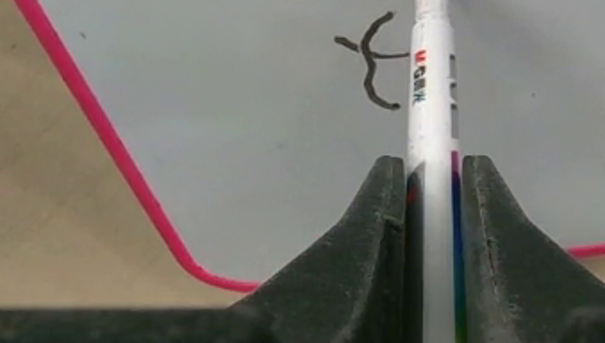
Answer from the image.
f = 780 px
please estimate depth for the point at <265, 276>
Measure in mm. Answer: 297 millimeters
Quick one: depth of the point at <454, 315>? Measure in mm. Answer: 76 millimeters
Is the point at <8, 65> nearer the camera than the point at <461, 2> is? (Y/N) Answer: N
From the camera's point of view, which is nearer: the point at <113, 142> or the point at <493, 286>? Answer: The point at <493, 286>
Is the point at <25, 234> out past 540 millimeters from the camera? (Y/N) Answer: N
